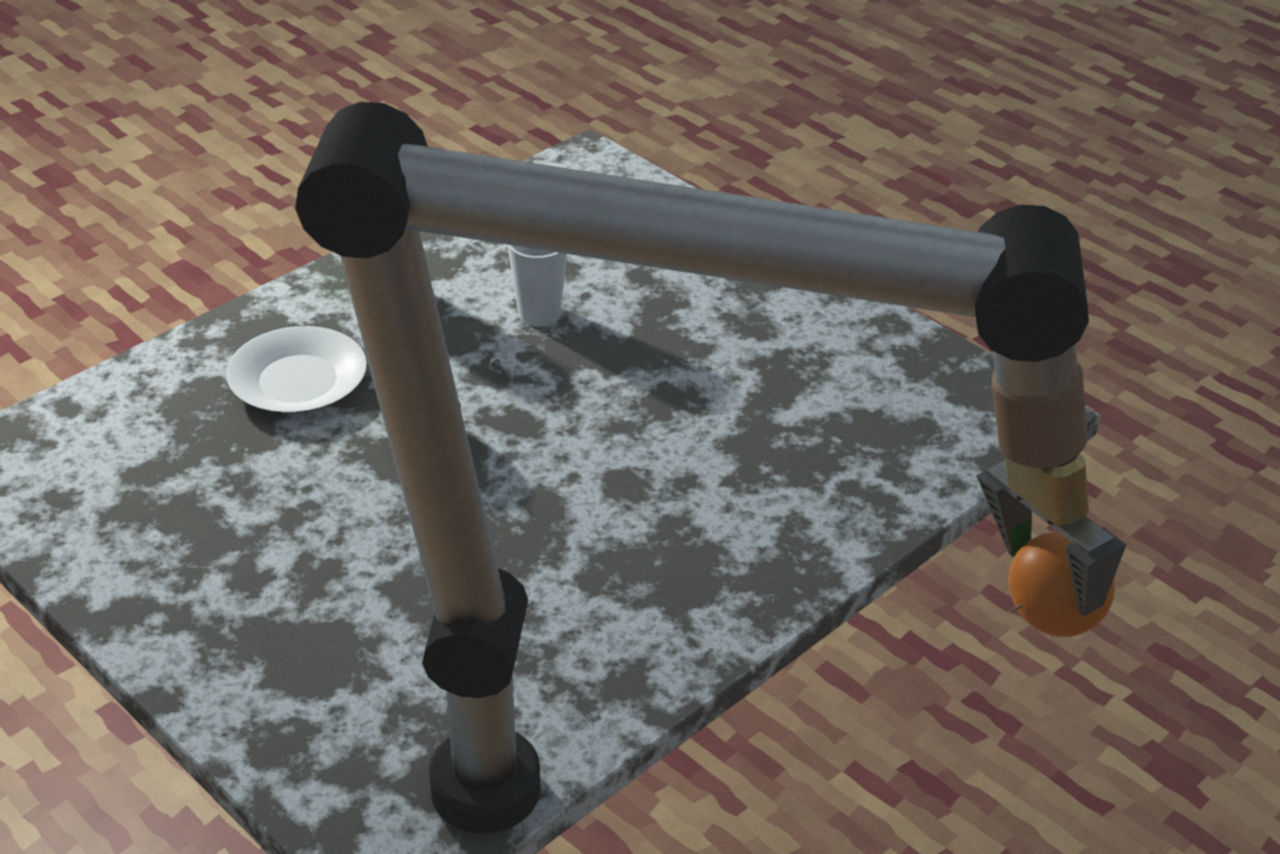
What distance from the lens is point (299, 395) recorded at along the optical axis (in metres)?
1.930

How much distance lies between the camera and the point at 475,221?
3.777 ft

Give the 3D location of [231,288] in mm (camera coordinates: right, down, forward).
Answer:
(-789, -268, 3623)

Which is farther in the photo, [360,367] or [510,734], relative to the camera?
[360,367]

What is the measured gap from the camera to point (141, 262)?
3.686 m

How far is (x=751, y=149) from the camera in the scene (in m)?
4.041

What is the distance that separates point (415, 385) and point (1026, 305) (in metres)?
0.399

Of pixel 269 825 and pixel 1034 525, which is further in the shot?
pixel 1034 525

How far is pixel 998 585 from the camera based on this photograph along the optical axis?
3.025 metres

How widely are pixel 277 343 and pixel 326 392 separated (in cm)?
9.3

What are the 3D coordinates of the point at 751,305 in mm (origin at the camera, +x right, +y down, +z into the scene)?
(123, -134, 2068)

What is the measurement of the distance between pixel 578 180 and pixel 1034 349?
301 millimetres

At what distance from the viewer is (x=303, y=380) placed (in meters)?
1.949

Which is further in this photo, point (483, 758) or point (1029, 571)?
point (483, 758)

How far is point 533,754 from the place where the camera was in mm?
1529

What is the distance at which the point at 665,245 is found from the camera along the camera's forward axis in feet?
3.776

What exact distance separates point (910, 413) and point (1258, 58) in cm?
284.7

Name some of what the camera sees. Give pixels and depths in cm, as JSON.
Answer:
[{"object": "plate", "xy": [296, 368], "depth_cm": 196.5}]
